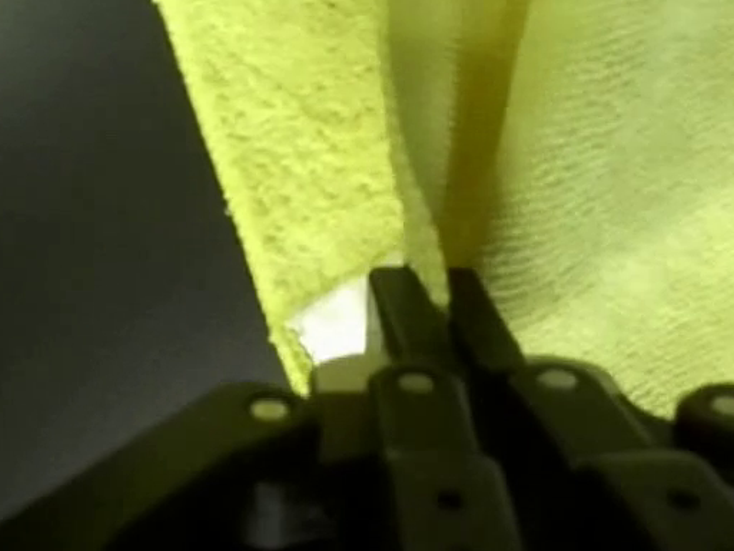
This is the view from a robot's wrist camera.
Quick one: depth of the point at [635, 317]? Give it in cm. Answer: 19.7 centimetres
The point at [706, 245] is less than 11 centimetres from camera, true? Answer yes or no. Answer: no
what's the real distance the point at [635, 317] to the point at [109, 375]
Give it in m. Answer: 0.120 metres
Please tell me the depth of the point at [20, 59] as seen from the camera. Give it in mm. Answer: 228 millimetres
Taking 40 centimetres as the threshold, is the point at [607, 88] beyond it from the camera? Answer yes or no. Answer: no
